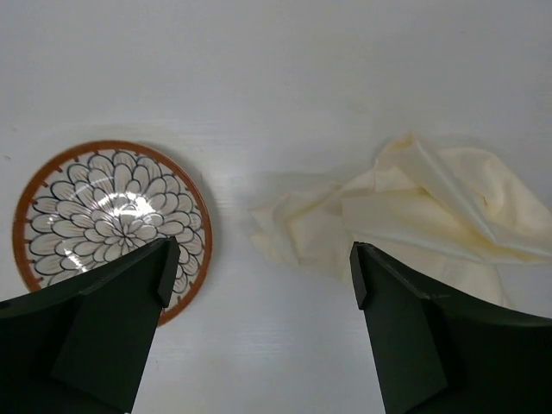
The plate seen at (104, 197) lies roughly 29.3 cm from the fingertips.
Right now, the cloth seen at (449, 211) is 26.5 cm from the gripper tips.
